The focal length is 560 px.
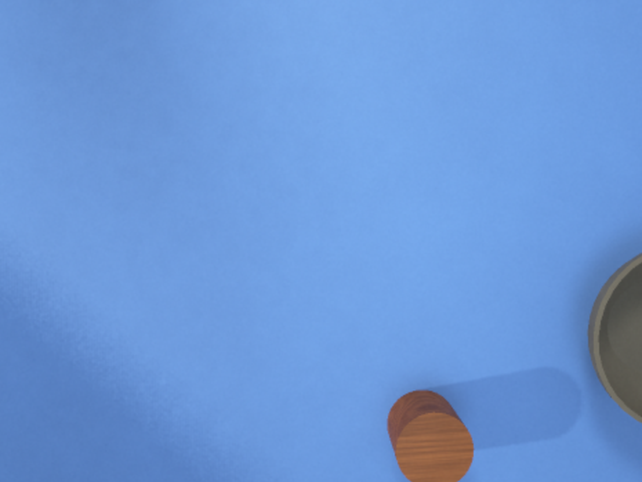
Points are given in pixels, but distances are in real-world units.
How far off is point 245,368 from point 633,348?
0.793 feet

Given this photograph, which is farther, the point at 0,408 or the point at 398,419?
the point at 0,408

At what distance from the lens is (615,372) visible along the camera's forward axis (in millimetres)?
341

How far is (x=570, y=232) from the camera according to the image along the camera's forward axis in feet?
1.141

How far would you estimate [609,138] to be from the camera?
0.345m

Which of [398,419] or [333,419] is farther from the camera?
[333,419]

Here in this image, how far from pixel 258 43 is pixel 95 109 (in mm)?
106

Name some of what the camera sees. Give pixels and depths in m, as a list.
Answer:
- cylinder (430, 439): 0.312 m

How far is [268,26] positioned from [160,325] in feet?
0.634

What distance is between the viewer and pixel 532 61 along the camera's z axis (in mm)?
343

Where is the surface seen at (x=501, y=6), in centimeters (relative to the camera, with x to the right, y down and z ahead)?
(11.0, -14.2, 34.1)

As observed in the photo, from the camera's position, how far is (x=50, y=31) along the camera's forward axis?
341 millimetres

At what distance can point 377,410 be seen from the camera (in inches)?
13.88

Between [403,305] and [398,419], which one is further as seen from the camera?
[403,305]

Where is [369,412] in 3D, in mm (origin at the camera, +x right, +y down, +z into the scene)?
(30, 107, 352)

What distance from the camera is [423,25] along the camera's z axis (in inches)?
13.45

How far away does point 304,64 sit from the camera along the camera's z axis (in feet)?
1.123

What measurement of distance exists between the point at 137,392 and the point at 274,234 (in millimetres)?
130
